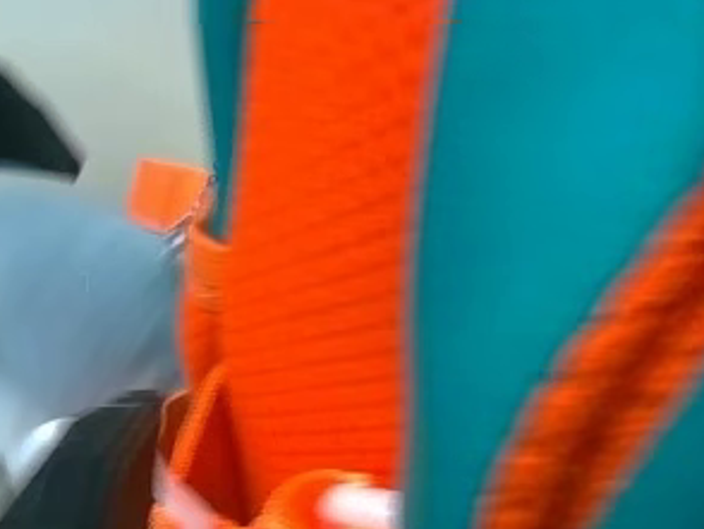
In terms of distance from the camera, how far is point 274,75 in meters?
0.14

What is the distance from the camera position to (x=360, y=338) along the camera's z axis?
0.472 ft

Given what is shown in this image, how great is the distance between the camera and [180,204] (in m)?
0.32

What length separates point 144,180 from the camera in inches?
13.34

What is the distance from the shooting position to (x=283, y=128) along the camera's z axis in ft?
0.47

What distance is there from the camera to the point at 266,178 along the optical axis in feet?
0.49

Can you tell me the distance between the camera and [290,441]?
0.16 meters

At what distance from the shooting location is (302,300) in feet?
0.49
